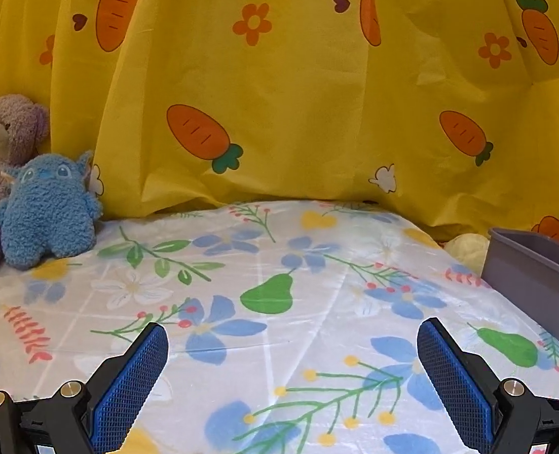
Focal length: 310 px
[request] Let me know the depth of the yellow carrot curtain @ 297,69. (in m) Number only.
[reply] 0.462
[request] Camera distance of the blue plush toy @ 48,211 (m)? Number only.
[reply] 0.375
[request] Determine whether the sheet @ 276,323 is positioned farther from the camera than the spot at pixel 357,34. Yes or no?
[reply] no
[request] What depth does the camera see the spot at pixel 126,452 at (m)? Number only.
[reply] 0.154
[request] Can you tell how far the spot at pixel 97,114 is from the camera (m)? Number only.
[reply] 0.464
[request] Range to the spot at pixel 209,177 (m)? Number only.
[reply] 0.586
